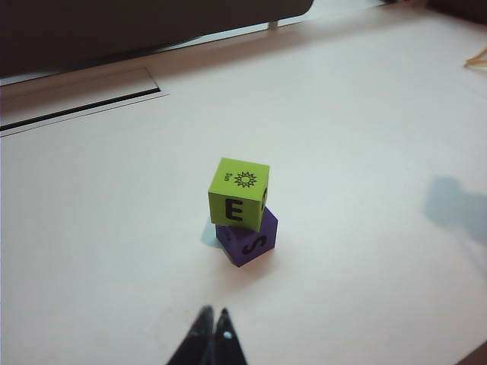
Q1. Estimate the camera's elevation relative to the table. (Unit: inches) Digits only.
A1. 13.4

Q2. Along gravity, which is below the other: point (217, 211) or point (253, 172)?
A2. point (217, 211)

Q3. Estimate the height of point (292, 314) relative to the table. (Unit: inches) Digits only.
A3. 0.0

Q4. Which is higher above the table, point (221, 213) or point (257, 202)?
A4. point (257, 202)

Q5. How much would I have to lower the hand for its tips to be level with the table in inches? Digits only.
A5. 9.7

